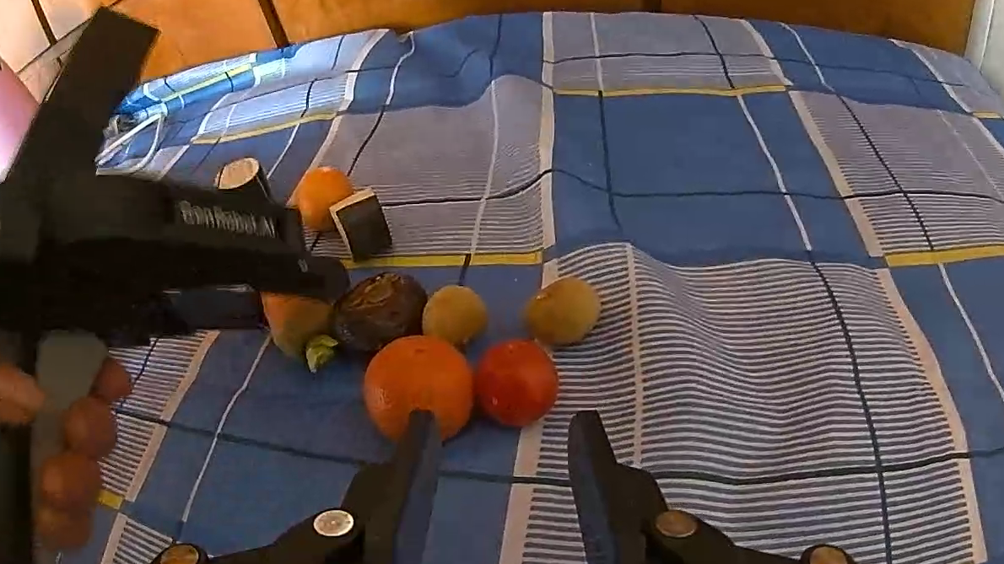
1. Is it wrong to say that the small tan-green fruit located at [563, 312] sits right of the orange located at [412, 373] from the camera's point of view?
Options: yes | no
no
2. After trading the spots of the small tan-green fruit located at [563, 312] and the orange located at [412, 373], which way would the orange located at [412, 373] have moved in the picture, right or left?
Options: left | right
right
